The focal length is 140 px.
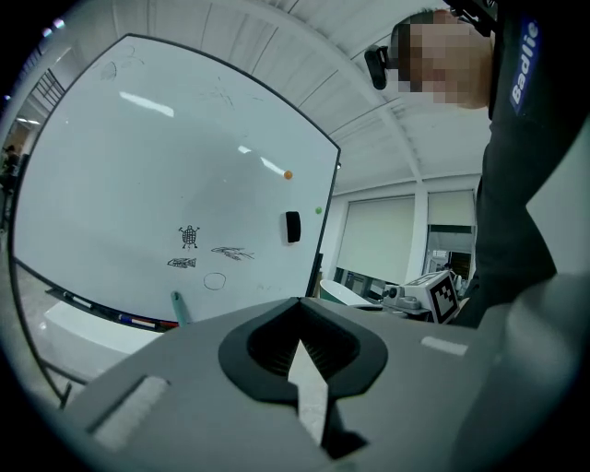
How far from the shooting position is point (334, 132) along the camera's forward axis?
172.7cm

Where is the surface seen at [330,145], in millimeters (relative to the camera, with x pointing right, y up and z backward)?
(176, 429, -629)

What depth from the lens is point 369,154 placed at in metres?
1.99

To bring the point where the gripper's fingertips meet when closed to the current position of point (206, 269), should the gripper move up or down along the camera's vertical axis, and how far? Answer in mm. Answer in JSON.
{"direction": "down", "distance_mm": 59}

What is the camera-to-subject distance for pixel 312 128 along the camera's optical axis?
553mm

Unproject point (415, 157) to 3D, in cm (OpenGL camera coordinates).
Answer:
(188.0, 114.5, -162.9)

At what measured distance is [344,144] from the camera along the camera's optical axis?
1967 millimetres

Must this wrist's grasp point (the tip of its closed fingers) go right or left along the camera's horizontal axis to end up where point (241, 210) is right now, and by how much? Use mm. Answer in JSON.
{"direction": "left", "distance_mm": 169}

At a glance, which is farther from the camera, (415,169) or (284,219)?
(415,169)

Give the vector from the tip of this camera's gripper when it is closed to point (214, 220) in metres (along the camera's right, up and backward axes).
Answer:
(-0.233, 0.078, -0.243)

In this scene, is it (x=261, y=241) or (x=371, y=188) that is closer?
(x=261, y=241)

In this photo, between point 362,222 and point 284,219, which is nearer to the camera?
point 284,219

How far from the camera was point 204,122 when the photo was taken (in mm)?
300

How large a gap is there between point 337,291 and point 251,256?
2.13 meters

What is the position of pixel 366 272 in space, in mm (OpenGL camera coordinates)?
(1448, -875, -2597)

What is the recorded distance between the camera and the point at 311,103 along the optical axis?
4.526 feet

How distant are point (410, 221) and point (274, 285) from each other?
107.30 inches

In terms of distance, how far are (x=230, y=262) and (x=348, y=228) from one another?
10.591ft

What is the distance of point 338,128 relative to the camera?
64.38 inches

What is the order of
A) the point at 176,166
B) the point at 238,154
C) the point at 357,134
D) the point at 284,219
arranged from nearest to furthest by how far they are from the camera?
the point at 176,166, the point at 238,154, the point at 284,219, the point at 357,134

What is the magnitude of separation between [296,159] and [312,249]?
0.37 m

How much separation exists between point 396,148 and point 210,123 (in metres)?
2.39

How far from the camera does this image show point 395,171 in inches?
82.42

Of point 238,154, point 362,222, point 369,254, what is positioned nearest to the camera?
point 238,154

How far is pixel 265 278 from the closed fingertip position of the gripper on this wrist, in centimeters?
38.3

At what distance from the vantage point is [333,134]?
1.76m

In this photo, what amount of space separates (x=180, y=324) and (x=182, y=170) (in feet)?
1.36
